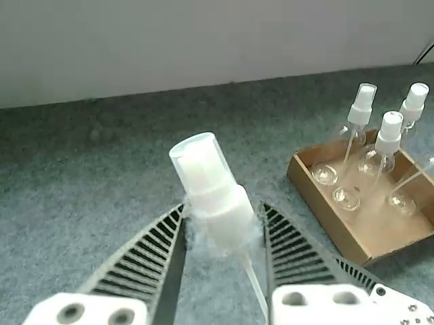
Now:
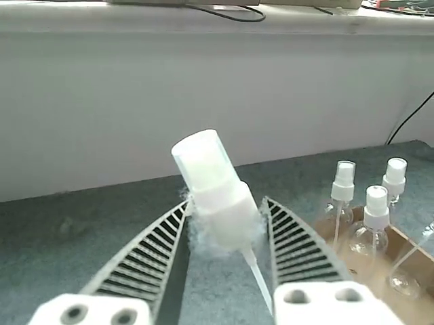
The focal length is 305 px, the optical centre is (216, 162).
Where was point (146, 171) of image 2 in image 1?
[165, 82]
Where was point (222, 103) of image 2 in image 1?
[247, 12]
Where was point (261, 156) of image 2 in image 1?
[282, 72]
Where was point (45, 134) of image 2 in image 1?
[66, 40]
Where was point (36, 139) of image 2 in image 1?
[58, 45]
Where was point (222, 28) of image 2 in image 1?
out of view
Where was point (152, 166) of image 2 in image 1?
[171, 77]
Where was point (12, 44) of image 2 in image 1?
out of view
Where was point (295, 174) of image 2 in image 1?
[314, 92]
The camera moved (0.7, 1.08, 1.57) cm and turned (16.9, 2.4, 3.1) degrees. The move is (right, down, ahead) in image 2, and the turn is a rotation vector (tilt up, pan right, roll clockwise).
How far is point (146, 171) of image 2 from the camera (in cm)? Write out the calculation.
In image 1: (165, 82)
Lens distortion: small
Without the rotation = (165, 82) rotated by (-16.9, -2.4, -3.1) degrees = (152, 177)
Disparity in x = 152 - 146 = 6 px, too small to triangulate
Estimated depth ≈ 50.9 cm
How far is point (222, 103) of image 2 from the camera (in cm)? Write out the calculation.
In image 1: (247, 12)
Lens distortion: small
Without the rotation = (247, 12) rotated by (-16.9, -2.4, -3.1) degrees = (227, 111)
Disparity in y = 111 - 103 = 8 px, too small to triangulate
Estimated depth ≈ 48.8 cm
